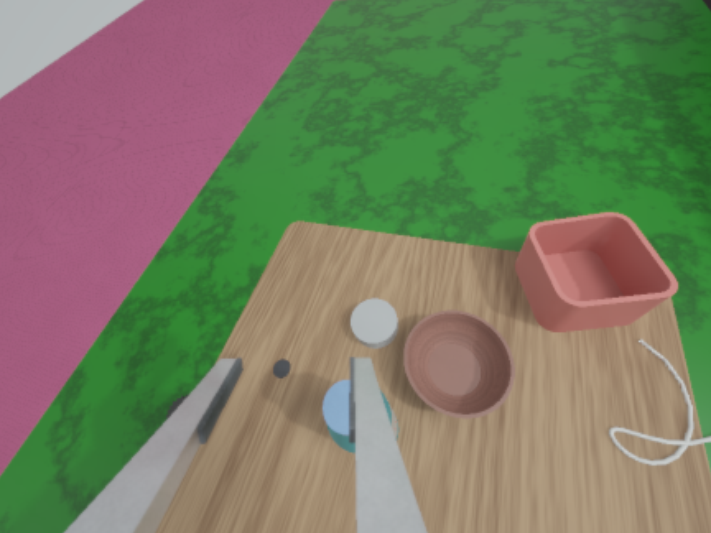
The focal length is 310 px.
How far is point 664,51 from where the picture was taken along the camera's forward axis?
0.508m

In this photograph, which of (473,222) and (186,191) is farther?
(186,191)

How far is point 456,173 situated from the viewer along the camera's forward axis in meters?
0.449

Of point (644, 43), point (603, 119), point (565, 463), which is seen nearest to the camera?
point (565, 463)

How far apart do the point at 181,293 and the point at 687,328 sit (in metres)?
0.559

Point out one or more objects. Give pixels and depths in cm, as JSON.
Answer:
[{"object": "cap", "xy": [374, 323], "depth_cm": 33.5}, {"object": "bin", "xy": [591, 273], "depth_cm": 33.5}, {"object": "bowl", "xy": [460, 364], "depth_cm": 31.2}, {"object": "coin", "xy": [282, 369], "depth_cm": 34.3}]

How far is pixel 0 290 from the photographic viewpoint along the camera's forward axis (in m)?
1.524

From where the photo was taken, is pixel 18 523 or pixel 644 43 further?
pixel 644 43

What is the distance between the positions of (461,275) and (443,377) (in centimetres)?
11.8

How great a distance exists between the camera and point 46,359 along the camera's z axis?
4.131 ft

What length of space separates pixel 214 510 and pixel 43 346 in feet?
5.064

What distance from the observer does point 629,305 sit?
26.5cm

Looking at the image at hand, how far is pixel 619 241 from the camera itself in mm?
310

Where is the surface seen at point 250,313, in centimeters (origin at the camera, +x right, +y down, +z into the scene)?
(-12.9, 5.6, 38.9)

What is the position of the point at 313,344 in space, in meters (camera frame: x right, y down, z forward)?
(-0.046, 0.085, 0.353)

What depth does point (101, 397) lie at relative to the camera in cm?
36.7

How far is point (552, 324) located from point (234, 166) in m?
0.534

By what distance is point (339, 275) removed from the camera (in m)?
0.394
